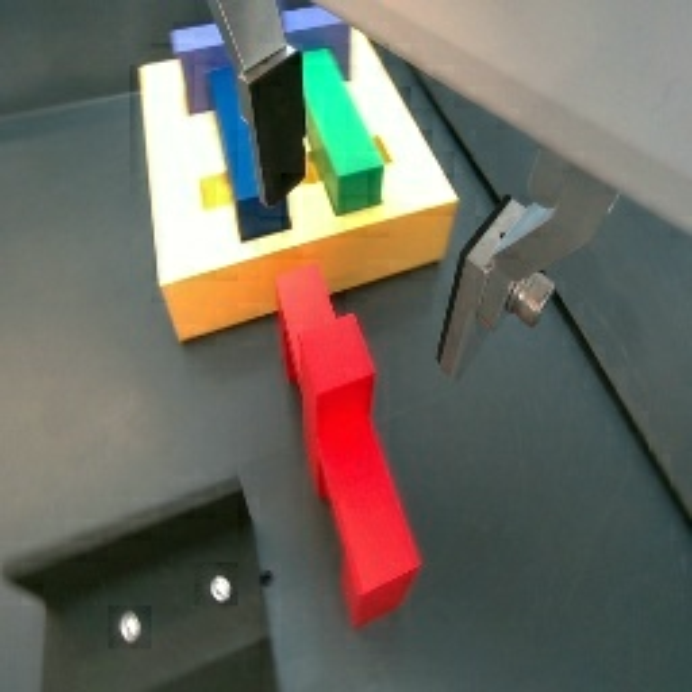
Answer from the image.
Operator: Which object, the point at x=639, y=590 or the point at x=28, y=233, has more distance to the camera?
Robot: The point at x=28, y=233
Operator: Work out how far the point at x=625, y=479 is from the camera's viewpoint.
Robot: Around 11.4in
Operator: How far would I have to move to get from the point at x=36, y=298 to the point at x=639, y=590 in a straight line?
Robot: Around 18.4in
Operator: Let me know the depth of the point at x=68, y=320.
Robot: Around 13.3in
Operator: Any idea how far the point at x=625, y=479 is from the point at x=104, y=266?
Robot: Around 16.8in
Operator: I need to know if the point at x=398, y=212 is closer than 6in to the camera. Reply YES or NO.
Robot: NO
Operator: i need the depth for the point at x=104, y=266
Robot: Around 14.3in
